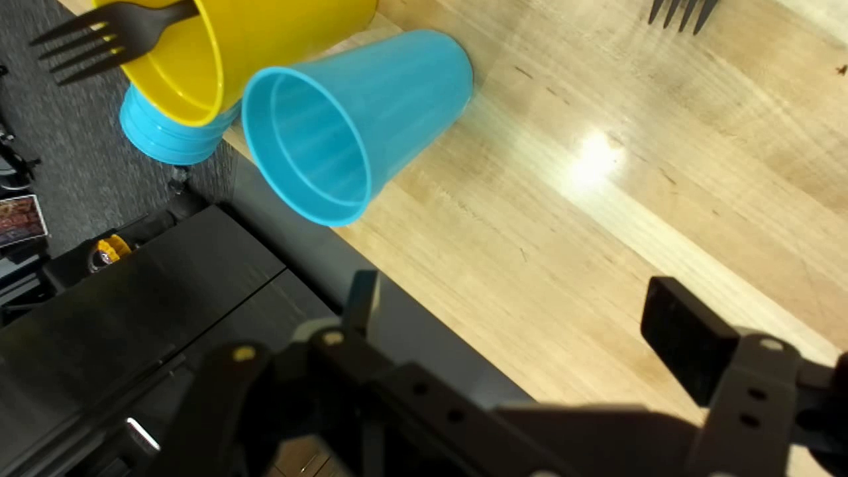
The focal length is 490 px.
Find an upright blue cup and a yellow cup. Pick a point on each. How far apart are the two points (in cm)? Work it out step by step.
Upright blue cup: pixel (404, 99), depth ≈ 21.8 cm
Yellow cup: pixel (292, 33), depth ≈ 23.6 cm
Offset in the image plane ≈ 6.6 cm
Depth offset = 23.6 - 21.8 = 1.8 cm
Distance = sqrt(offset in the image plane^2 + depth offset^2) = sqrt(6.6^2 + 1.8^2) = 6.8 cm
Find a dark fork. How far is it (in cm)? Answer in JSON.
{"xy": [125, 37], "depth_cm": 23.5}
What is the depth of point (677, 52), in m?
0.220
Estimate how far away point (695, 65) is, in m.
0.219
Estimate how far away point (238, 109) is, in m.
0.385
